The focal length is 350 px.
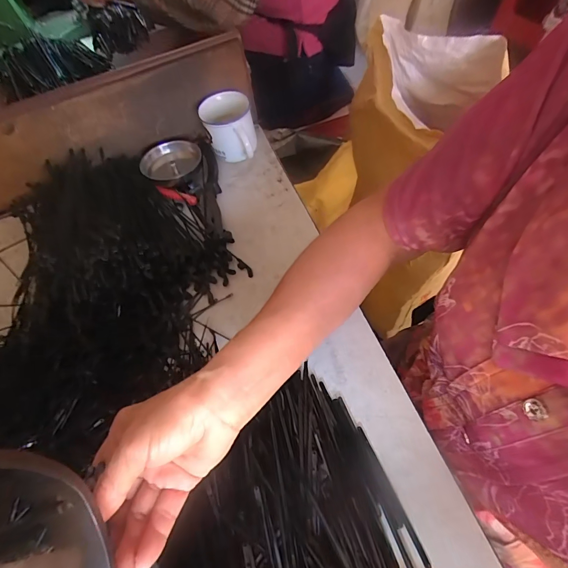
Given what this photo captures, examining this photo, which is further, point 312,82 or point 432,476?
point 312,82

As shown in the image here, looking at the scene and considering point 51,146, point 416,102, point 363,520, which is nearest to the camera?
point 363,520

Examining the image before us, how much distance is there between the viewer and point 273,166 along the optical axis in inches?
18.49

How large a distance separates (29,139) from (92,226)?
171 mm

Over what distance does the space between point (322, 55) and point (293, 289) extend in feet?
2.497

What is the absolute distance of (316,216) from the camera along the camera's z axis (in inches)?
25.31

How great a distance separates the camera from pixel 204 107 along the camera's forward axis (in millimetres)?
459

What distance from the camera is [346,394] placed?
31.3cm

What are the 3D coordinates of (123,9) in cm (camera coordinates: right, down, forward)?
(-35.7, -61.0, 77.5)

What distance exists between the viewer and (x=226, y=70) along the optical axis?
0.460m

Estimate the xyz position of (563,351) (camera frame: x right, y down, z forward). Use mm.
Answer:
(143, 34, 178)

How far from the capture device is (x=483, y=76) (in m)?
0.707

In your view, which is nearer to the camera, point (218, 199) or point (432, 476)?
point (432, 476)

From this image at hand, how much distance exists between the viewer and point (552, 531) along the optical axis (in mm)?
207

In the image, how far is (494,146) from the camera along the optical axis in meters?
0.219

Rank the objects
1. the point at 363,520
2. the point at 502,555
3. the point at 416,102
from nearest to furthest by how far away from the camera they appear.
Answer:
the point at 363,520 → the point at 502,555 → the point at 416,102

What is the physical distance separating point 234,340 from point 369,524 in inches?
6.71

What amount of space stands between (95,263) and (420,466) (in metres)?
0.353

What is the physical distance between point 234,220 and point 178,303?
0.121m

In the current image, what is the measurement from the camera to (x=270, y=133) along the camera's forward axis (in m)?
0.742

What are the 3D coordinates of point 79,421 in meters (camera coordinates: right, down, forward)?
(-0.175, 0.117, 0.298)

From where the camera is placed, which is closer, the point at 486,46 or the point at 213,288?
the point at 213,288

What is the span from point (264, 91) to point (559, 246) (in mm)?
844
